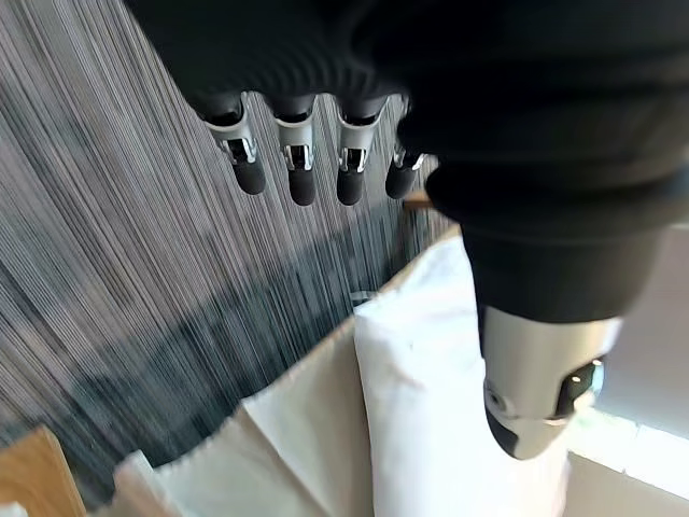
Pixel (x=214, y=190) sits 58 cm from the camera.
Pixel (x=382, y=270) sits 97 cm from the camera.
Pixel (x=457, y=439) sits 33 cm from the camera.
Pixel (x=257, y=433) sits 41 cm from the camera.
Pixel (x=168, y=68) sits 7 cm from the camera.
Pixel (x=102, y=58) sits 44 cm from the camera.
